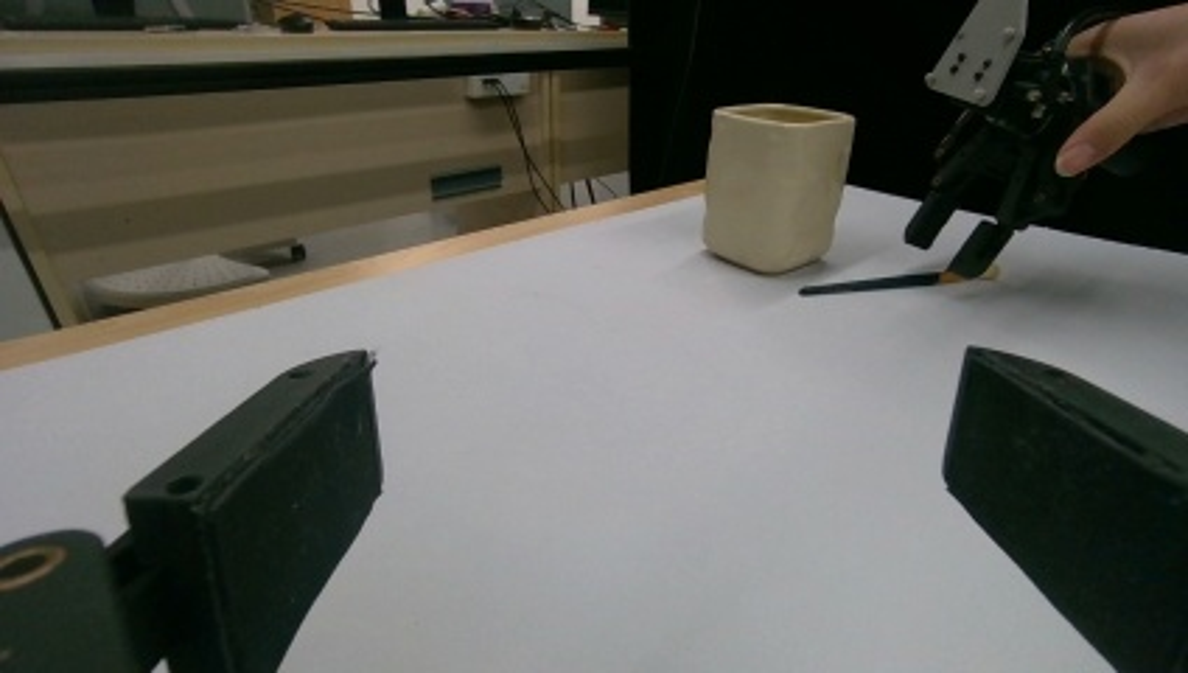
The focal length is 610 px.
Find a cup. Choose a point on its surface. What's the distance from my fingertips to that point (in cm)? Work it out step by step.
Where the fingertips would meet: at (647, 376), depth ~ 11.4 cm
Cup: at (777, 183), depth ~ 40.9 cm
Forward = object depth - fingertip depth = 40.9 - 11.4 = 29.5 cm
Right of the fingertips ~ 11.3 cm
Down from the fingertips ~ -11.0 cm
Distance = sqrt(forward**2 + right**2 + down**2) = sqrt(29.5**2 + 11.3**2 + (-11.0)**2) = 33.5 cm
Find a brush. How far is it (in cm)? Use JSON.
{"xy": [878, 284], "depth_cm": 42.8}
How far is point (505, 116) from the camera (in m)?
1.582
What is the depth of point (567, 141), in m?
1.707
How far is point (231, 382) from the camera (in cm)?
31.3
